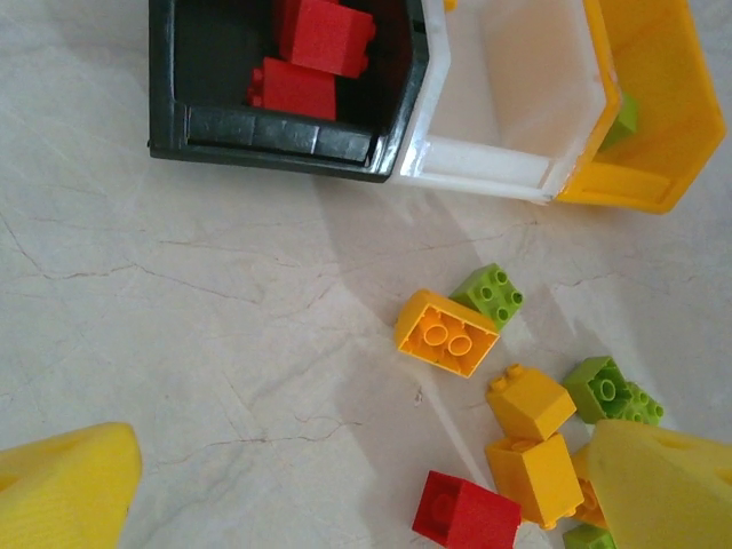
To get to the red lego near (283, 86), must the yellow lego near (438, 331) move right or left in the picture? left
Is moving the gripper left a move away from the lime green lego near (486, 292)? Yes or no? yes
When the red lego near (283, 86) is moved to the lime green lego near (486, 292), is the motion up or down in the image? down
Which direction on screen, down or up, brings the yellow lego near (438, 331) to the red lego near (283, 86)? up
